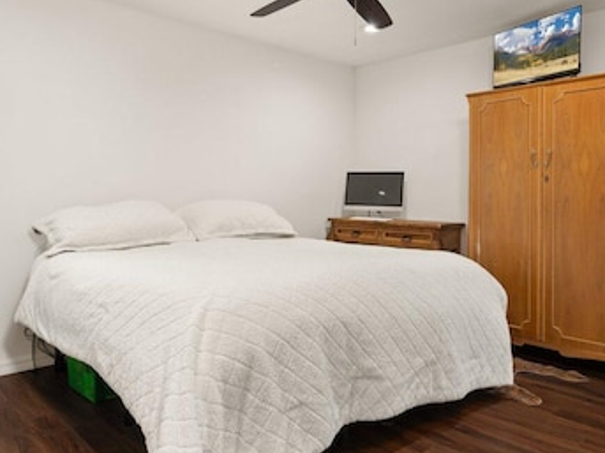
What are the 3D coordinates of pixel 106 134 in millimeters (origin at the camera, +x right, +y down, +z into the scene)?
(-1333, -627, 3403)

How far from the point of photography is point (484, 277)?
2.82m

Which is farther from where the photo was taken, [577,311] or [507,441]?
[577,311]

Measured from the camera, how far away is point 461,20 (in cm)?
375

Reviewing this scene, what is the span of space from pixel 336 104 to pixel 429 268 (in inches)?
111

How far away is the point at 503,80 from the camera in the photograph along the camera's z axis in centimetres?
377

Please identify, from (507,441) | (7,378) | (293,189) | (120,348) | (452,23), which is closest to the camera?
(120,348)

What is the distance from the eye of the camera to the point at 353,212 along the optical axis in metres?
5.12

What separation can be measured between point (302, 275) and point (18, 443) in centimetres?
143

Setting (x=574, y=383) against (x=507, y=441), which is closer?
(x=507, y=441)

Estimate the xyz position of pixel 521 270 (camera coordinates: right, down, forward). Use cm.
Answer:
(148, 29, 356)

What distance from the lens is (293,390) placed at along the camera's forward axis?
1.80m

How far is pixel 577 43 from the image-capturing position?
3.33 metres

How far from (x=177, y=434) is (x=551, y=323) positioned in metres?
2.75

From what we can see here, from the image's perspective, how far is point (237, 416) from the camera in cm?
166

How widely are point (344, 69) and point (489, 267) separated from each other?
8.06 feet

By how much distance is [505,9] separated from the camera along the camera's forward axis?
354 centimetres

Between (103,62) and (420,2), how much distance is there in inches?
86.1

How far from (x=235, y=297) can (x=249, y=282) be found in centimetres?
16

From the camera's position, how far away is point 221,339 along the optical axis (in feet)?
5.36

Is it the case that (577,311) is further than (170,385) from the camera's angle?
Yes

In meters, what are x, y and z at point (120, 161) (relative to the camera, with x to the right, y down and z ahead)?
(-1.26, -0.46, 3.49)

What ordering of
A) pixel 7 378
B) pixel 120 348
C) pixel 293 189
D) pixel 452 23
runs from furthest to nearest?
1. pixel 293 189
2. pixel 452 23
3. pixel 7 378
4. pixel 120 348
